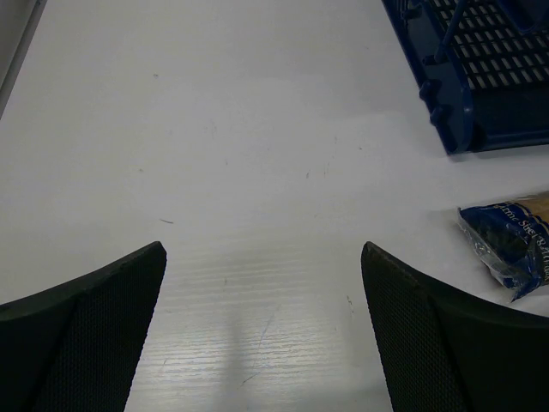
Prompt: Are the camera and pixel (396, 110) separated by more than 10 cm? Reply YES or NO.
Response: YES

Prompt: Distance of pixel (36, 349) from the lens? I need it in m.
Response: ~0.070 m

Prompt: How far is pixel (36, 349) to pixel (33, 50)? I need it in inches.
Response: ~17.1 in

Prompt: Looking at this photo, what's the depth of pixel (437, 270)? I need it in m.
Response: ~0.220 m

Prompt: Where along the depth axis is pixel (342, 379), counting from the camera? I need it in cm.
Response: ~19.5 cm

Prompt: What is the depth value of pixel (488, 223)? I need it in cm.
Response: ~20.5 cm

